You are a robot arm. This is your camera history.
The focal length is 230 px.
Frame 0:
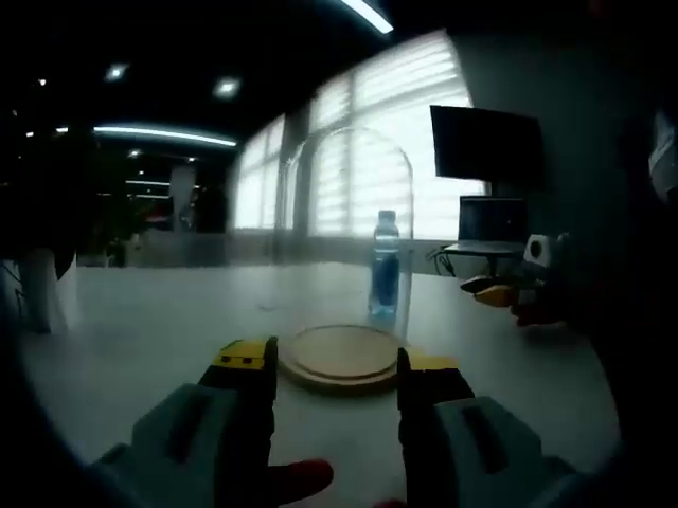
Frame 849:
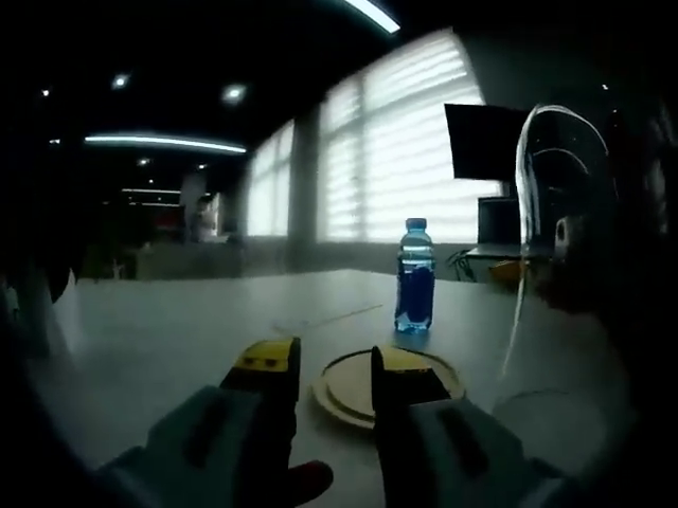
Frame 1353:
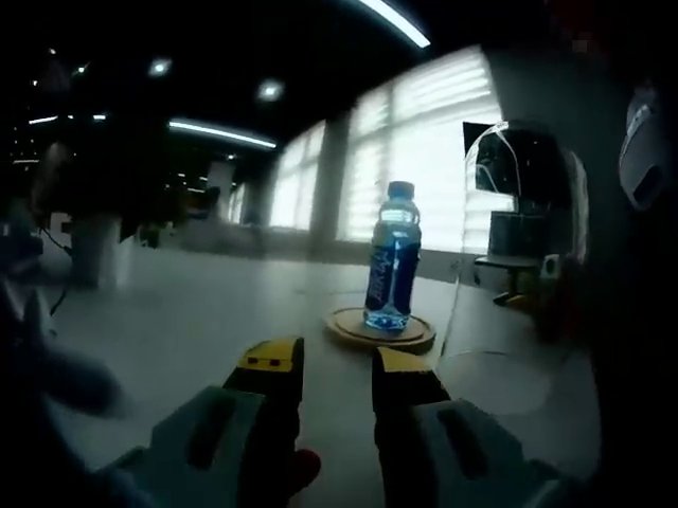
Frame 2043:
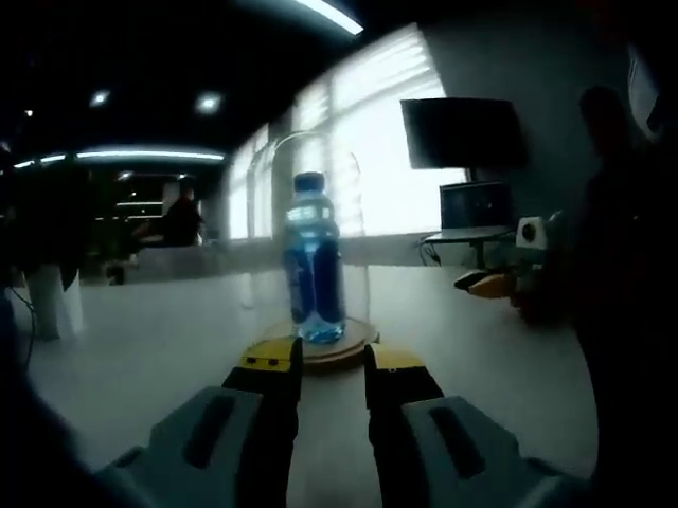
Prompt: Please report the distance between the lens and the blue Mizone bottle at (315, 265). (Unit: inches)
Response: ~9.9 inches.

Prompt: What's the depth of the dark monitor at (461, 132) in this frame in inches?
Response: ~33.0 inches.

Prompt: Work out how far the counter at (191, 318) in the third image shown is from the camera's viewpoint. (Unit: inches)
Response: ~9.6 inches.

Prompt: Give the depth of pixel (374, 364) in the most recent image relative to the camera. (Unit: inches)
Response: ~3.4 inches.

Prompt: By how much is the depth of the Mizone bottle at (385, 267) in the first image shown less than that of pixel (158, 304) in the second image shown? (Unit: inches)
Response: 7.9 inches.

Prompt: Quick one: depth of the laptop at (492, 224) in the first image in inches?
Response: ~35.4 inches.

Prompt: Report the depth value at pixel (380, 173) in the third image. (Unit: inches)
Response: ~81.3 inches.

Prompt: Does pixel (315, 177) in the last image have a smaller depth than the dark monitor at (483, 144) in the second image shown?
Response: Yes.

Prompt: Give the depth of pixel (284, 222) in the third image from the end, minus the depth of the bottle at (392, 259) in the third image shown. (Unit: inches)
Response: 102.5 inches.

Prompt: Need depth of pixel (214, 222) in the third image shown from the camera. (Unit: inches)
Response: ~38.5 inches.

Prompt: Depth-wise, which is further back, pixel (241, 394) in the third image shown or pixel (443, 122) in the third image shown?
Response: Pixel (443, 122) in the third image shown.

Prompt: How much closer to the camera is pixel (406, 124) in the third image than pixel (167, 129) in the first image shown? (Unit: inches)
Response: 22.7 inches.

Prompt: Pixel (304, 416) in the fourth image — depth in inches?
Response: ~5.5 inches.

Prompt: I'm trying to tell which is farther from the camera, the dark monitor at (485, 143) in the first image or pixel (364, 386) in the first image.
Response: The dark monitor at (485, 143) in the first image.

